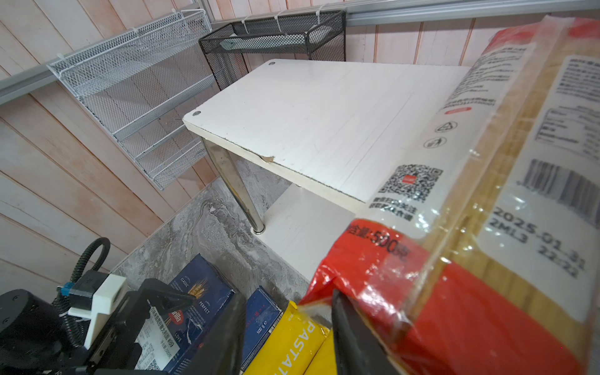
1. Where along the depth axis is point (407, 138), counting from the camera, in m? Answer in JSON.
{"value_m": 0.166}
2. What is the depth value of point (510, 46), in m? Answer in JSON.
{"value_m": 0.157}
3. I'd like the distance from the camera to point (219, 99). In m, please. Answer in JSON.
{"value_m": 0.315}
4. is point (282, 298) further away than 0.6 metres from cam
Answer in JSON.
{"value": false}
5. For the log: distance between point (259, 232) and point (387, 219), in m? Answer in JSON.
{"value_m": 0.424}
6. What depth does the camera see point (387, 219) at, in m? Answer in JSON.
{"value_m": 0.092}
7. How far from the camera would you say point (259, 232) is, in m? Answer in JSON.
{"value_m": 0.492}
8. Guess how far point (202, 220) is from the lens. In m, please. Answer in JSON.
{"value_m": 0.653}
